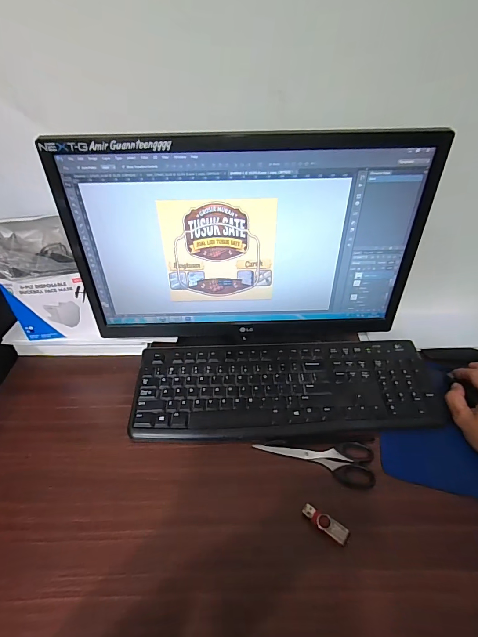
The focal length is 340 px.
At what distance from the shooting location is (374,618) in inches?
13.50

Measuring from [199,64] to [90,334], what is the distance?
0.413m

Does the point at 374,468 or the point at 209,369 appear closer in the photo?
the point at 374,468

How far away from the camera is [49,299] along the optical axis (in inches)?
20.08

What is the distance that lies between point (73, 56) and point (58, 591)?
1.951 feet

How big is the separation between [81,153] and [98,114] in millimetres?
122

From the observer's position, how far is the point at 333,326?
61.3cm

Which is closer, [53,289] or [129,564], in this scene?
[129,564]

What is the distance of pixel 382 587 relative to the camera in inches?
14.00

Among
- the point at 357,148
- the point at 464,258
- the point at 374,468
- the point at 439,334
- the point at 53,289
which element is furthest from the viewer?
the point at 439,334

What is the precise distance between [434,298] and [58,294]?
2.144ft

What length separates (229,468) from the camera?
1.442ft

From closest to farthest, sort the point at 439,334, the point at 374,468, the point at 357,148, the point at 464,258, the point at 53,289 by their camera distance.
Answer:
1. the point at 357,148
2. the point at 374,468
3. the point at 53,289
4. the point at 464,258
5. the point at 439,334

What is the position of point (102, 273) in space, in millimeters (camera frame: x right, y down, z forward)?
(-182, -60, 457)

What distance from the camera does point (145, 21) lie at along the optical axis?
40.0 cm

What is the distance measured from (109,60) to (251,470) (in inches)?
20.92

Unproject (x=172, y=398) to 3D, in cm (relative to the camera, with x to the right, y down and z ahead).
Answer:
(-9.6, 11.7, 49.8)

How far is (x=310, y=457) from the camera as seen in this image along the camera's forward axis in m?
0.450

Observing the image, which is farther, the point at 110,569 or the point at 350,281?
the point at 350,281

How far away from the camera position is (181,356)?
54.7cm

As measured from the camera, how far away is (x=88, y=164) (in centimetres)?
37.1

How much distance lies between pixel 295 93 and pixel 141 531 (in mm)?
562

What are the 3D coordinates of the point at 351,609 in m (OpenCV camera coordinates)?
(0.112, 0.291, 0.342)
